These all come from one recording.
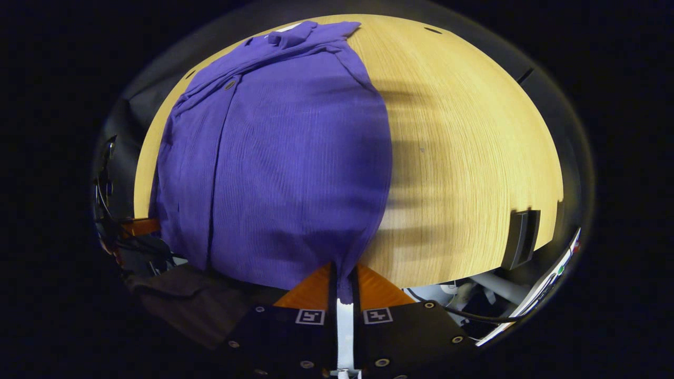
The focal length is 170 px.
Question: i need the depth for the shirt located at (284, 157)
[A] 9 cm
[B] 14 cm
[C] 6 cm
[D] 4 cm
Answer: [B]

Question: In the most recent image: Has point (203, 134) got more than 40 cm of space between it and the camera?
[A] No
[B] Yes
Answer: [A]

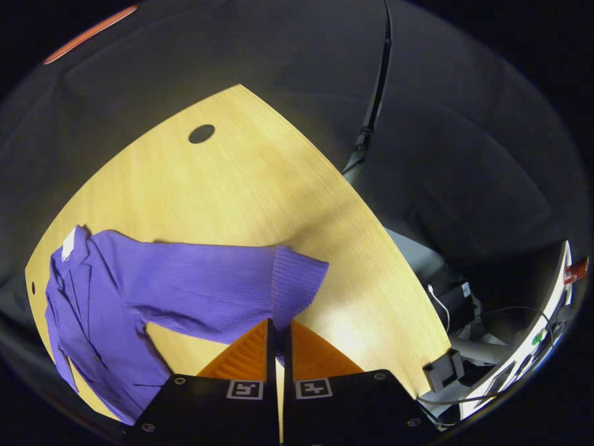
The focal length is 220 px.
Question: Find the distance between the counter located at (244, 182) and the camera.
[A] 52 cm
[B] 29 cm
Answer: [B]

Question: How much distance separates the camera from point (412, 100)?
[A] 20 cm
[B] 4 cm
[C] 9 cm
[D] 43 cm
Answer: [D]

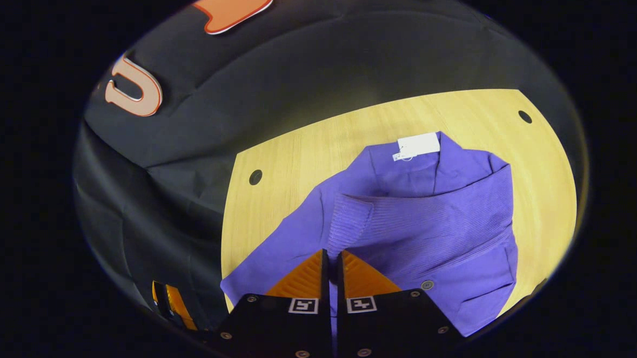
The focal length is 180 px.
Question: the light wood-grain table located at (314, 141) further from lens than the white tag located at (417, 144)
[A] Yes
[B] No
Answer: [A]

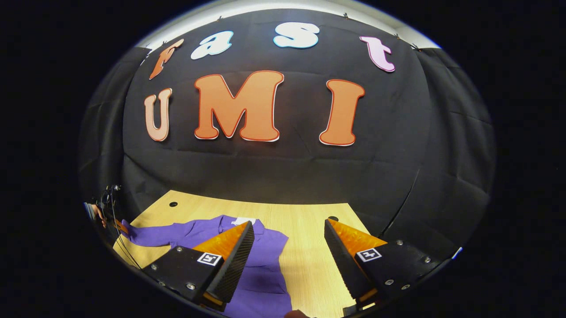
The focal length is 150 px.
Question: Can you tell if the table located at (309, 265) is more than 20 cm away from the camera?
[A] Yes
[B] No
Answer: [A]

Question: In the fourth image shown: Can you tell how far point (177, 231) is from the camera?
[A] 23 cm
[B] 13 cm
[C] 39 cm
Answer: [C]

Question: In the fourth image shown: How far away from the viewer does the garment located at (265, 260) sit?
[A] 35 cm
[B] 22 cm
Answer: [A]

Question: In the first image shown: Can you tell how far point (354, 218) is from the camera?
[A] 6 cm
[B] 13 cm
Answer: [B]

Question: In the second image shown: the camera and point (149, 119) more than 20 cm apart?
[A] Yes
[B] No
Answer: [A]

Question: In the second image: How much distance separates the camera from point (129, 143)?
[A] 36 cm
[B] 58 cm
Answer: [A]

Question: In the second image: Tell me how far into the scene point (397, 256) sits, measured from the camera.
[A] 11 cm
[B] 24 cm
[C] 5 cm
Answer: [B]

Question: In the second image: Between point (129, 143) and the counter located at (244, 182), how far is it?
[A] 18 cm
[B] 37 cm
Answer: [B]

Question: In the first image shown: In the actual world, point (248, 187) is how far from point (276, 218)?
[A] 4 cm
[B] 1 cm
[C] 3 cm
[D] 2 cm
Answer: [A]

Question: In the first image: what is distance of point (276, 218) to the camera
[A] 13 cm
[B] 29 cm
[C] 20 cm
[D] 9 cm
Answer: [A]

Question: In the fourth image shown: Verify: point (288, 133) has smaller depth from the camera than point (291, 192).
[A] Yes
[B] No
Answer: [A]

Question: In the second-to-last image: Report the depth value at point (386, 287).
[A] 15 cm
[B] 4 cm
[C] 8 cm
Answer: [C]

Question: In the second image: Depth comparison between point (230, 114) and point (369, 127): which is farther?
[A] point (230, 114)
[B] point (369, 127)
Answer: [B]

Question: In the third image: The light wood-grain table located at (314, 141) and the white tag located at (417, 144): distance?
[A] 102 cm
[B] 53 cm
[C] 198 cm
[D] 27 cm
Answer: [D]

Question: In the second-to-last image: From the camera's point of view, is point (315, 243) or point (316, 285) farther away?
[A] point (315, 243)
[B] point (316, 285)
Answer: [A]

